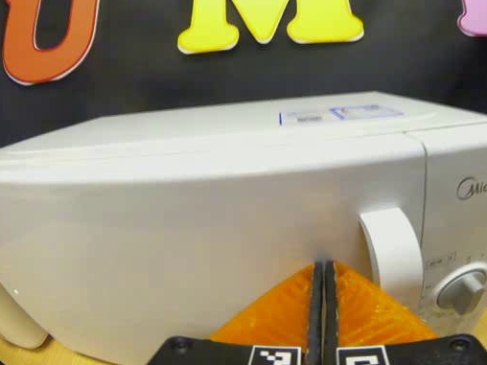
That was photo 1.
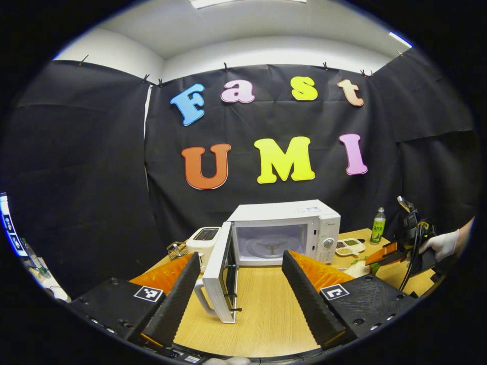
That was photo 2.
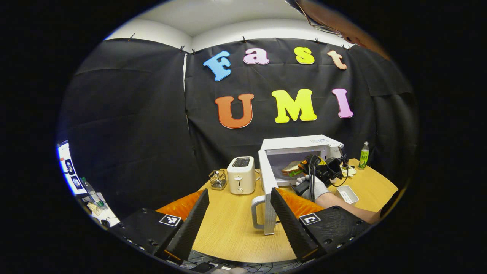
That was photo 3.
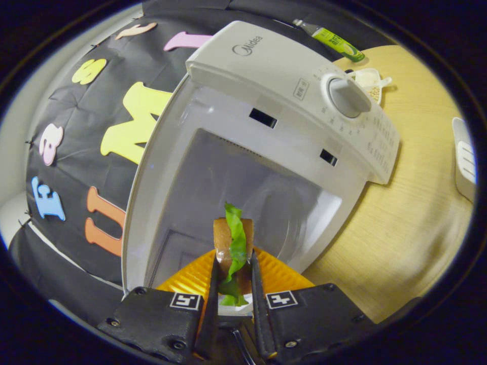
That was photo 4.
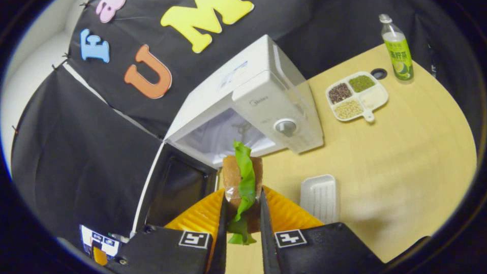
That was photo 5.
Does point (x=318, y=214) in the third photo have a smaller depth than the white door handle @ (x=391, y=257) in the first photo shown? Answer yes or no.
Yes

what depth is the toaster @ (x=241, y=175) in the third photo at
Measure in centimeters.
About 50.5 centimeters

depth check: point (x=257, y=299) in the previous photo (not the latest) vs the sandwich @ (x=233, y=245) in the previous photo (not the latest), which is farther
The sandwich @ (x=233, y=245) in the previous photo (not the latest)

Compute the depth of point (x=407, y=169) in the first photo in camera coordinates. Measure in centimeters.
About 11.4 centimeters

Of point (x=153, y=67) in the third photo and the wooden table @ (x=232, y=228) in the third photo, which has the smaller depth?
The wooden table @ (x=232, y=228) in the third photo

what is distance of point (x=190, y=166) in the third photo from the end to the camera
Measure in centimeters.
About 88.4 centimeters

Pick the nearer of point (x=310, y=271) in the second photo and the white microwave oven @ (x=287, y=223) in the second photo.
Point (x=310, y=271) in the second photo

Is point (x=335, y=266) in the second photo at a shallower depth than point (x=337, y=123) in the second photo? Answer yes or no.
Yes

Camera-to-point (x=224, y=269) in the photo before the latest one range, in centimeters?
About 11.1 centimeters

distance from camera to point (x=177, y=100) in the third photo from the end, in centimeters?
About 79.1 centimeters

